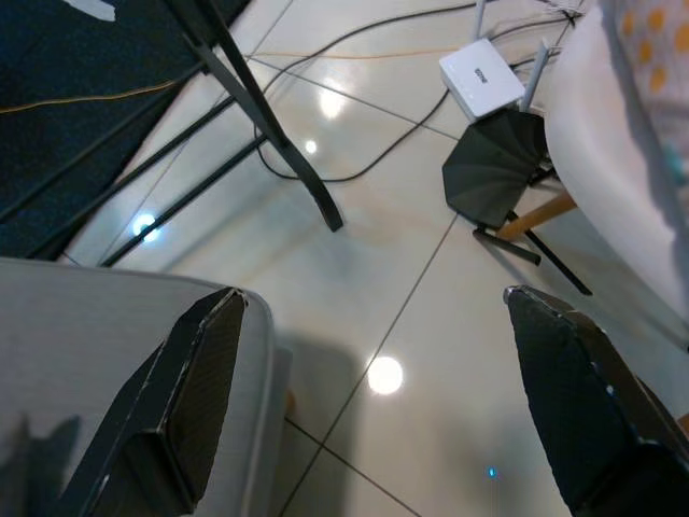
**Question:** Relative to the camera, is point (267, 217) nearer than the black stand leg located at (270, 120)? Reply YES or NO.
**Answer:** NO

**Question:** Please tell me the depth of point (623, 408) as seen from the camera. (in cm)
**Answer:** Its depth is about 6.8cm.

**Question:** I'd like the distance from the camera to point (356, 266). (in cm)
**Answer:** Around 76.6cm.

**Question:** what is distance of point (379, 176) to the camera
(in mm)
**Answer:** Depth: 811mm.

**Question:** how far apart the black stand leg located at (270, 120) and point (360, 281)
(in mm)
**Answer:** Somewhere around 308mm.

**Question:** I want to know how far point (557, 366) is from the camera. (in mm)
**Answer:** It's about 86mm away.

